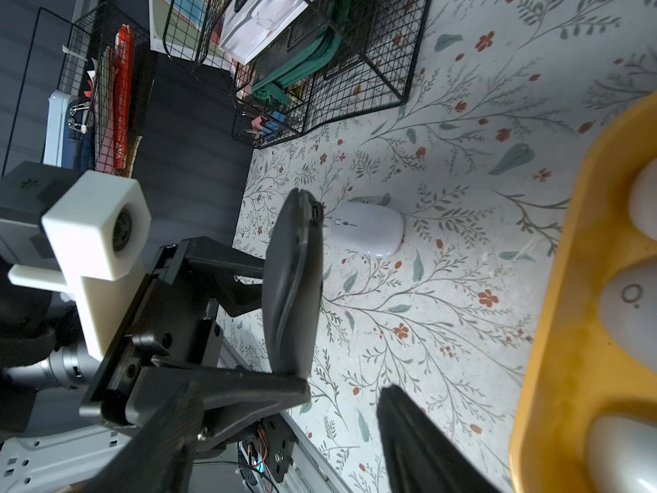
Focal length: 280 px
The fingertips will meet the black mouse seen at (292, 281) after a gripper-frame move of 0 centimeters to the left, 2 centimeters up and 3 centimeters forward.
The storage box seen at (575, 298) lies to the gripper's right.
Looking down the gripper's axis, the fingertips are behind the storage box by 7 centimeters.
Taken left-right from the claw, the white mouse seen at (368, 229) is located 9 centimeters to the right.
For the fingertips to be even with the white mouse seen at (368, 229), the arm must advance 23 centimeters.
